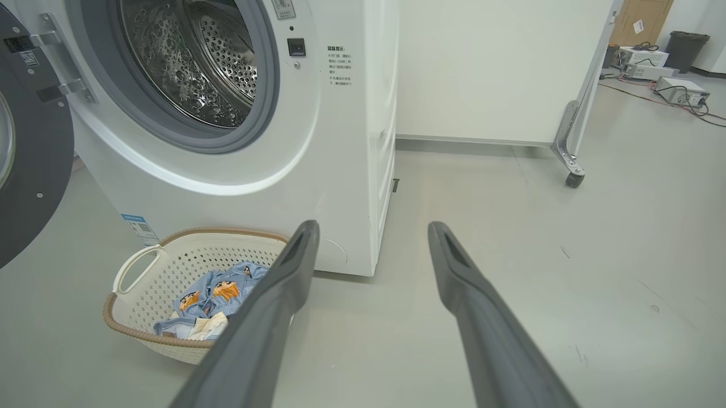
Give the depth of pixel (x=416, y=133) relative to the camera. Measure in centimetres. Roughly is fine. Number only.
109
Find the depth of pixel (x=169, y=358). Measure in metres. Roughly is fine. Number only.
0.51
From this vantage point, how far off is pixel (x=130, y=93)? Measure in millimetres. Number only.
443
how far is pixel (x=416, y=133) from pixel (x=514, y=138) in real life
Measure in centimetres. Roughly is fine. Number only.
37
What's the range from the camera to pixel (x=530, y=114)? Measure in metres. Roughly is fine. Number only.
0.98
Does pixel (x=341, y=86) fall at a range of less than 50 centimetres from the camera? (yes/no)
Yes.
